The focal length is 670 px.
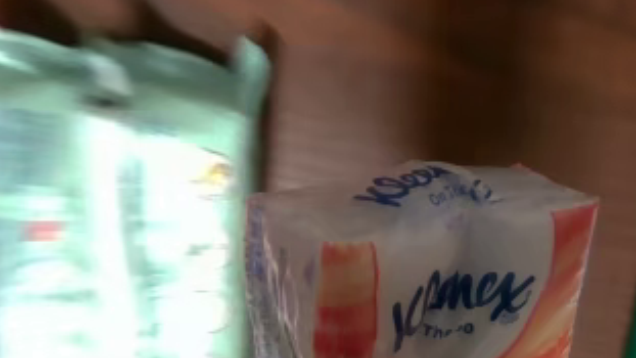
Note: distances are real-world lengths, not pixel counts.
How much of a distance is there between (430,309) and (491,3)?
99 millimetres

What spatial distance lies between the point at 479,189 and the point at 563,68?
0.077m

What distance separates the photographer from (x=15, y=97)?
0.543ft

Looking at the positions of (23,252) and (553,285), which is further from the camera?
(23,252)

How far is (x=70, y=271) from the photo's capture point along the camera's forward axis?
0.169m

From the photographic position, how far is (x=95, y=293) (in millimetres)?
171

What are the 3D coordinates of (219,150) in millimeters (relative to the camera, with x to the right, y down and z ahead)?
(-24, -7, 163)

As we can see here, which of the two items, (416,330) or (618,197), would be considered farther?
(618,197)

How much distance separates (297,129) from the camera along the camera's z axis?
18.3 centimetres

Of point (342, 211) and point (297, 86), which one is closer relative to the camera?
point (342, 211)

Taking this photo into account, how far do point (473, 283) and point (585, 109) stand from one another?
0.302 ft

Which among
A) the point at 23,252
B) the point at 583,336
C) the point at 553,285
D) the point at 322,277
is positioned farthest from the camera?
the point at 583,336

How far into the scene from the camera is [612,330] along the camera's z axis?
0.189m

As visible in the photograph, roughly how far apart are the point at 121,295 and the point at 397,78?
92 millimetres

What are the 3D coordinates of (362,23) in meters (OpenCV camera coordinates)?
(0.012, -0.040, 0.175)

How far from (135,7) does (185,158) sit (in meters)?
0.047

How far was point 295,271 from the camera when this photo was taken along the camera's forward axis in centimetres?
9.8

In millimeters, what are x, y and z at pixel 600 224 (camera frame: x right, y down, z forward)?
(79, 13, 181)

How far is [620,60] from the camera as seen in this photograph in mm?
171

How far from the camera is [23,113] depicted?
0.539ft

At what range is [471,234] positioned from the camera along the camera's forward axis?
102mm

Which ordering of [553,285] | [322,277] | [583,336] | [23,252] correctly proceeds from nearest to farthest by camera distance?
1. [322,277]
2. [553,285]
3. [23,252]
4. [583,336]

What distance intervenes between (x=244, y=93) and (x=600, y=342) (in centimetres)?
12.5
